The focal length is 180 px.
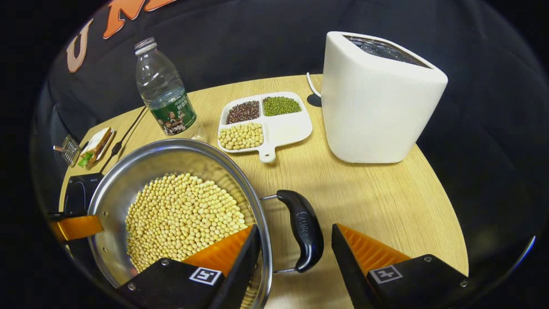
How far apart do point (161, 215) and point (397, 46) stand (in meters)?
0.46

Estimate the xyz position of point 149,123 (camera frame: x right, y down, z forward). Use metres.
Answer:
(-0.320, -0.094, 0.387)

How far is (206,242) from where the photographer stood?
0.17m

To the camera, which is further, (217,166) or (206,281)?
(217,166)

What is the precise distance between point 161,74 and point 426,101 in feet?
1.04

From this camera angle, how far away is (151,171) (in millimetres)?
224

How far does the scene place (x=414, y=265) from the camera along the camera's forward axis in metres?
0.05

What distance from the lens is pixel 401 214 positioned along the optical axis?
17.8 cm

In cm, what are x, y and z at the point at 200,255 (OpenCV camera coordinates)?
(-4.8, 7.0, 9.2)

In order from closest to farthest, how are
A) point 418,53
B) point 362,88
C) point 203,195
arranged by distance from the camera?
point 362,88, point 203,195, point 418,53

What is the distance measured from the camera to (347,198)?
0.21 m

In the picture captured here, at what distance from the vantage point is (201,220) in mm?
193

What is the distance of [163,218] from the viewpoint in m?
0.20

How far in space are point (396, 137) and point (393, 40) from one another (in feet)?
1.51

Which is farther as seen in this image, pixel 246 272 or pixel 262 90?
pixel 262 90

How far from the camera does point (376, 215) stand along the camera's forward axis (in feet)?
0.61

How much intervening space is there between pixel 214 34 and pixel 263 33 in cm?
13.7
